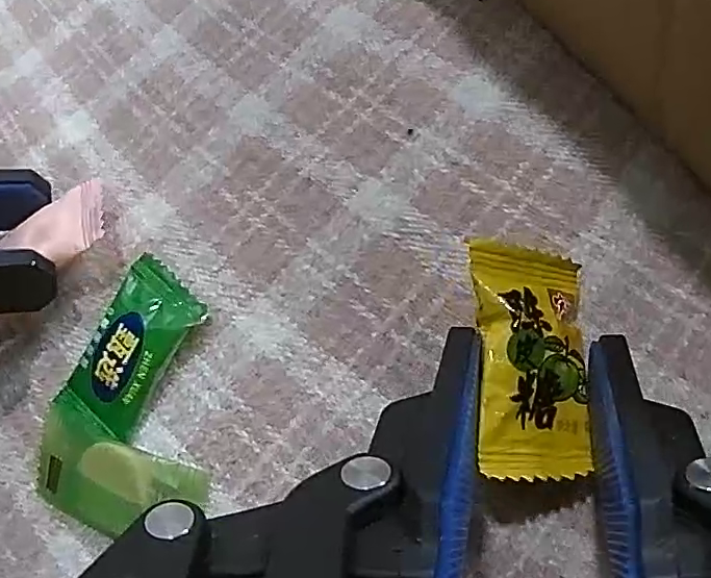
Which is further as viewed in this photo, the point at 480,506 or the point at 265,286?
the point at 265,286

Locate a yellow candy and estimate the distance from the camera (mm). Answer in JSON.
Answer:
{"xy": [531, 365], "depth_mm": 119}

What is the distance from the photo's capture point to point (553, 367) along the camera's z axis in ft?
0.39

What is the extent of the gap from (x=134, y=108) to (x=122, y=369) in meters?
0.08

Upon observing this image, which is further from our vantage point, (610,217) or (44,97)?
(44,97)

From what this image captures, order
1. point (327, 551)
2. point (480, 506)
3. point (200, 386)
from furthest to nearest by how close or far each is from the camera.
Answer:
point (200, 386) > point (480, 506) > point (327, 551)

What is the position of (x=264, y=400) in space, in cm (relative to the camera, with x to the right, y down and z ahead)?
(-2.1, 2.5, 14.1)

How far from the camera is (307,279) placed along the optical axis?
0.492 ft

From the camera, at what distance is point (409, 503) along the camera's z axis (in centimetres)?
8.2

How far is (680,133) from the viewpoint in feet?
0.41

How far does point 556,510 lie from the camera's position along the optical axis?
11.9 centimetres

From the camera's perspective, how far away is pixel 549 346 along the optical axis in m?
0.12

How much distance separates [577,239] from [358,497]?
8.5 cm

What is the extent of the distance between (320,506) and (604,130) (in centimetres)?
11.4

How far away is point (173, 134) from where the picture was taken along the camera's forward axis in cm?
17.5

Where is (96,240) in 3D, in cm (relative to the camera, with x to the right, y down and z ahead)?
(-7.1, -1.1, 16.5)

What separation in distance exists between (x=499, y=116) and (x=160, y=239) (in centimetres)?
9.3

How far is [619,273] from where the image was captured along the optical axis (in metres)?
0.13
